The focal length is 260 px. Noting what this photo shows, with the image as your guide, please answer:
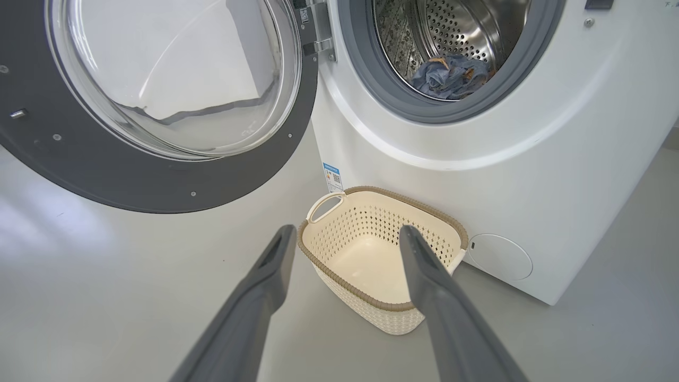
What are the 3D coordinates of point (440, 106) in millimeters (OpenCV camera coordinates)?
(143, -124, 374)

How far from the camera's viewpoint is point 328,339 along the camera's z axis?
436 millimetres

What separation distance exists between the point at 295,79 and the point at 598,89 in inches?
15.52

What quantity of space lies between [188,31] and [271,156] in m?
0.217

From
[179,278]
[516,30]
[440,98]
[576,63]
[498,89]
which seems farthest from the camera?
[179,278]

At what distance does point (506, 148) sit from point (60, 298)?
97.6cm

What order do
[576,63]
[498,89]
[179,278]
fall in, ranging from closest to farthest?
1. [576,63]
2. [498,89]
3. [179,278]

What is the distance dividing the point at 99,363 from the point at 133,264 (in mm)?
250

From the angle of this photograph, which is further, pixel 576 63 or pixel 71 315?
pixel 71 315

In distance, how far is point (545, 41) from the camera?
255 mm

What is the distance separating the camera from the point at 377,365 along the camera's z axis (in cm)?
39.2

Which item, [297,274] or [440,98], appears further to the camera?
[297,274]

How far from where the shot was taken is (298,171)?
88.2 cm

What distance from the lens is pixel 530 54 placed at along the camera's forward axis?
266 millimetres

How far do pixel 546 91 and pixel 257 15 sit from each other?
382 mm

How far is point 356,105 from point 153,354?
593mm

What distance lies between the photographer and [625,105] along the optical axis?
0.737 feet

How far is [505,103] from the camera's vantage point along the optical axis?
313 millimetres

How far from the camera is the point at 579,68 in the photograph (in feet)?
0.803

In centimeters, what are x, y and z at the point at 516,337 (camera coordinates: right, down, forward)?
(26.9, 22.2, 39.1)

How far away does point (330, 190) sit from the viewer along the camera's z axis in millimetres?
710

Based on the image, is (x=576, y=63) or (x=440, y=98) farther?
(x=440, y=98)

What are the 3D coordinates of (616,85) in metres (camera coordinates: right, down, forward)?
(0.250, -0.098, 0.223)
